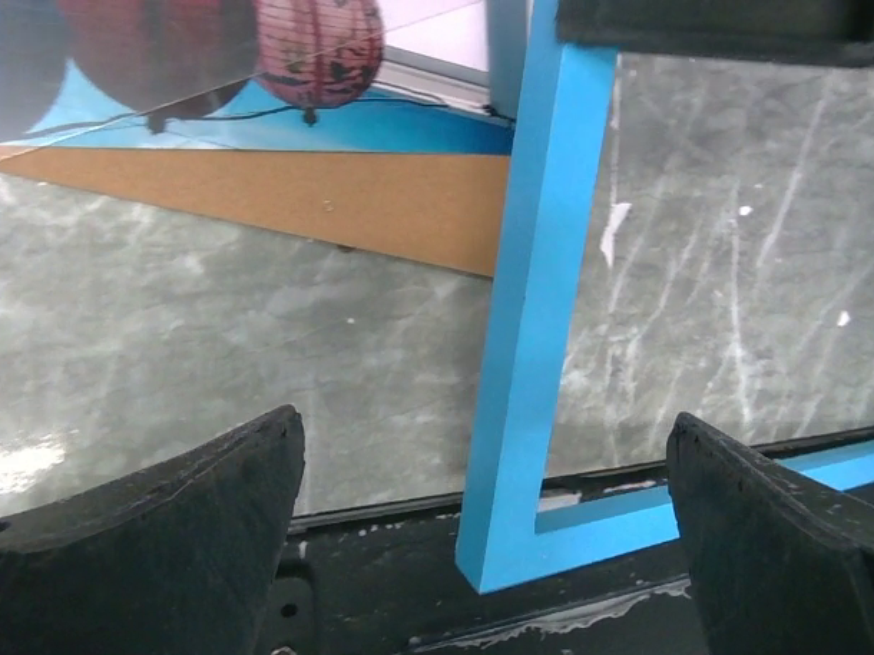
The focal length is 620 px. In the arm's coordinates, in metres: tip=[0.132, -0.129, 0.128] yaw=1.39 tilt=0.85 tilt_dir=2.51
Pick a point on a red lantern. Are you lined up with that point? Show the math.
Red lantern: pixel (320, 35)
Spot straight below the gripper: (365, 349)
Offset right in the picture ≈ -0.016 m
Offset up in the picture ≈ 0.120 m
Picture right, in the arm's axes = (cos(yaw), sin(yaw)) = (cos(1.39), sin(1.39)) = (0.180, 0.984)
Picture up, in the arm's axes = (-sin(yaw), cos(yaw)) = (-0.984, 0.180)
Move = offset right · picture right + offset up · picture up = -0.016 · (0.180, 0.984) + 0.120 · (-0.984, 0.180) = (-0.121, 0.006) m
New position = tip + move = (0.132, -0.129) + (-0.121, 0.006) = (0.011, -0.123) m
Distance to move = √((-0.121)² + 0.006²) = 0.121 m
Lined up (within 0.02 m)? 0.121 ≥ 0.02, so no
